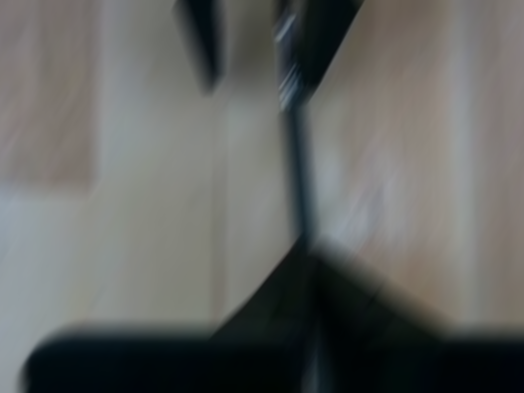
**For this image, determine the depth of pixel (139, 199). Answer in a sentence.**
Along the camera's viewing axis, pixel (139, 199) is 12.4 centimetres out.

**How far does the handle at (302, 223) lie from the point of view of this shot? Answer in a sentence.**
The handle at (302, 223) has a depth from the camera of 12.0 centimetres.

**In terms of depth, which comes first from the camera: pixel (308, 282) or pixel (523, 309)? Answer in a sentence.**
Comparing pixel (308, 282) and pixel (523, 309), the smaller distance from the camera belongs to pixel (308, 282).

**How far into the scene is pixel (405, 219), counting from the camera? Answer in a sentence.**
From the lens, pixel (405, 219) is about 12.2 centimetres away.

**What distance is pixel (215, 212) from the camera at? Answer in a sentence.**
In camera coordinates, pixel (215, 212) has a depth of 12.3 centimetres.

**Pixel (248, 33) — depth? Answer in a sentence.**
From where the picture was taken, pixel (248, 33) is about 12.7 centimetres away.

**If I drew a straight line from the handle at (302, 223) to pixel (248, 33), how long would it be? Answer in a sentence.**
The handle at (302, 223) and pixel (248, 33) are 7.0 centimetres apart.

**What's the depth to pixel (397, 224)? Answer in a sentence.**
The distance from the camera to pixel (397, 224) is 12.2 centimetres.

